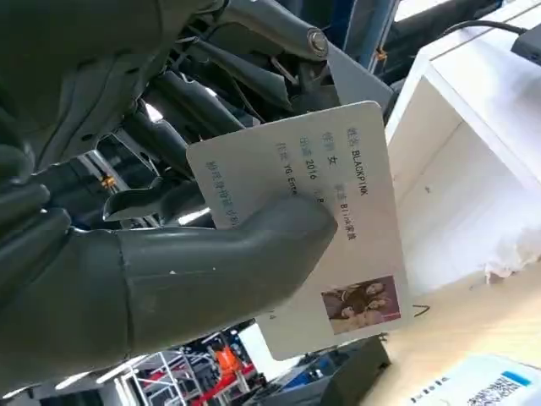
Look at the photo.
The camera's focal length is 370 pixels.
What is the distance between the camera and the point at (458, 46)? 0.326 metres.
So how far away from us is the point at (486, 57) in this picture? 0.319 metres.
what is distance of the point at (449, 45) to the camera 0.326 metres.
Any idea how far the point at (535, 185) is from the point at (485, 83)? 0.102 metres.
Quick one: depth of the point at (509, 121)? 0.294 metres.
